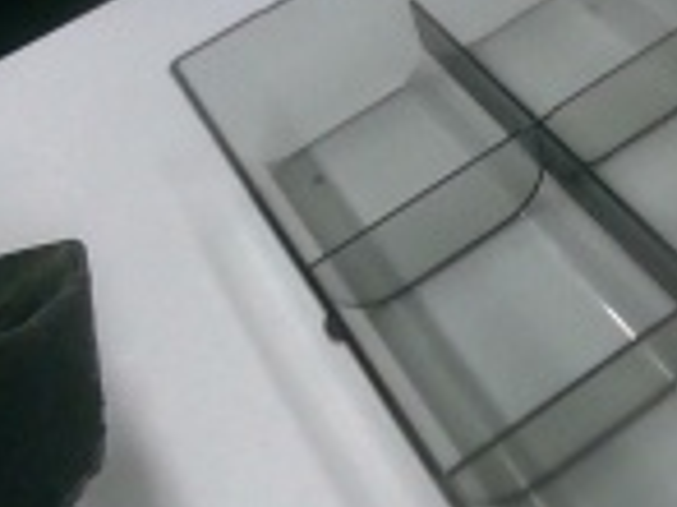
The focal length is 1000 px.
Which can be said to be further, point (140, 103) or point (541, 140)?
point (140, 103)

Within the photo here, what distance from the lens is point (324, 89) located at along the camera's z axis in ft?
0.862

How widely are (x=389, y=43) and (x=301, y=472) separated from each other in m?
0.113

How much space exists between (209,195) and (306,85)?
0.042 meters

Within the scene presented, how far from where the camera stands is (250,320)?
0.246 metres

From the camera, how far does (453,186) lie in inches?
8.56

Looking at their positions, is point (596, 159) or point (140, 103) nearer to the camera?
point (596, 159)

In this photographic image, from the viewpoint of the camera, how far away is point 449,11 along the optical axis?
0.860 feet

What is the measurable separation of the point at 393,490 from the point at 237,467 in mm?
37

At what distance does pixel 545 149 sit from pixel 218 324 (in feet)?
0.294

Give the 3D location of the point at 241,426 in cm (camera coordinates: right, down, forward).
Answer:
(-2.0, 3.8, 23.0)

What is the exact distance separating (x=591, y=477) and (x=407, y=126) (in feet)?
0.359

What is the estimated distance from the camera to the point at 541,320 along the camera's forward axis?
0.708 feet

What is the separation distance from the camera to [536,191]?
0.231 m

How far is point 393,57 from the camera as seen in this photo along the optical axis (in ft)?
0.869

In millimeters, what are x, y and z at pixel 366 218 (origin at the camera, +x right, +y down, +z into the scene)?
(8, -9, 249)

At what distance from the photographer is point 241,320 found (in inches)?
9.73

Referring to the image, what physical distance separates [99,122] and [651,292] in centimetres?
17.8

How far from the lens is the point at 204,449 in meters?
0.229

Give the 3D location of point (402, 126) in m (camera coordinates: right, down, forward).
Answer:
(0.018, -0.033, 0.263)
